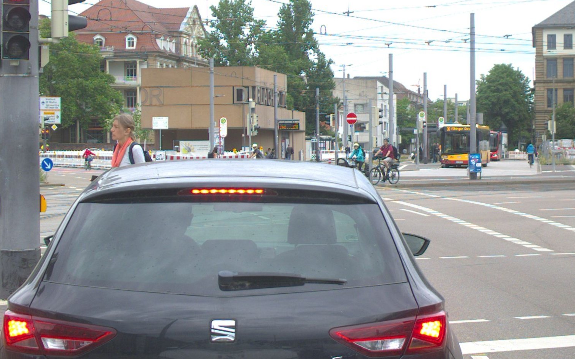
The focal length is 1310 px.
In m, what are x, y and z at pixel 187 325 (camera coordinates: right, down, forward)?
(-0.32, 0.46, 4.20)

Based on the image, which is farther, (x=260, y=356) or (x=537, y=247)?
(x=537, y=247)

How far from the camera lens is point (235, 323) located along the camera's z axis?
421cm

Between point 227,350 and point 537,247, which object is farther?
point 537,247

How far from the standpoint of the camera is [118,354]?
13.8 feet

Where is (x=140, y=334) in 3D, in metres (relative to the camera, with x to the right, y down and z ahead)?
(-0.48, 0.50, 4.24)

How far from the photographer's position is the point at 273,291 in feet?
14.2

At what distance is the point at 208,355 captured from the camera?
4172mm

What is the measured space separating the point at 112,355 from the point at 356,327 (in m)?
0.79

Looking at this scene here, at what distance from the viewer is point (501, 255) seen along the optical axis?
19.7 m

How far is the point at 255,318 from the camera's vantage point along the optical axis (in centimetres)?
421

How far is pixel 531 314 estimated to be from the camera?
40.8 feet

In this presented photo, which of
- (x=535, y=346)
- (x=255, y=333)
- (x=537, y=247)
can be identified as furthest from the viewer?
(x=537, y=247)

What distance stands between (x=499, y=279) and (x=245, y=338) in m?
12.0

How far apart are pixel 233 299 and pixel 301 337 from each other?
0.95ft

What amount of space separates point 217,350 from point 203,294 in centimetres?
20

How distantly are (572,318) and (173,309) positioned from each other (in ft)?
27.5

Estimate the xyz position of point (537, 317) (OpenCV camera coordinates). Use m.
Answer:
(2.31, 1.27, 12.10)

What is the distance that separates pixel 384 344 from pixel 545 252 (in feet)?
54.0

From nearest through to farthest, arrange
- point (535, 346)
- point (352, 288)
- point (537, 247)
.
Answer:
1. point (352, 288)
2. point (535, 346)
3. point (537, 247)

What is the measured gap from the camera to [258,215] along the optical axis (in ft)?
15.6

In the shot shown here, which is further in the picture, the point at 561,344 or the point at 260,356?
the point at 561,344

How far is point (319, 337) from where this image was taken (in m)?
4.16
